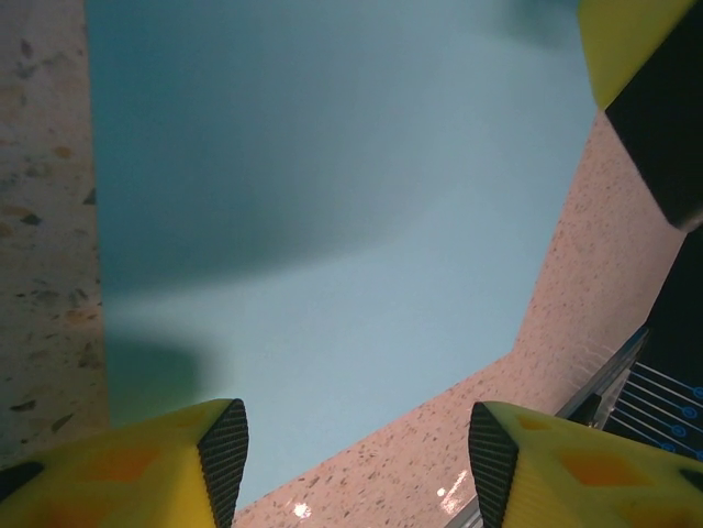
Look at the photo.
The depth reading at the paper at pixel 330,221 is 0.103 metres.
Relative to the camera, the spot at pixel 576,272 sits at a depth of 0.262 metres.
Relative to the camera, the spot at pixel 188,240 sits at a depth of 0.080 metres.
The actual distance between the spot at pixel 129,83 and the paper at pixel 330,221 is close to 0.052 metres.
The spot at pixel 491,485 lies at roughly 0.080 metres from the camera.
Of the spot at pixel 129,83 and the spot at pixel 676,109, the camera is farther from the spot at pixel 676,109.
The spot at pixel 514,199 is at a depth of 0.166 metres.
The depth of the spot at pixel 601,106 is 0.104 metres.
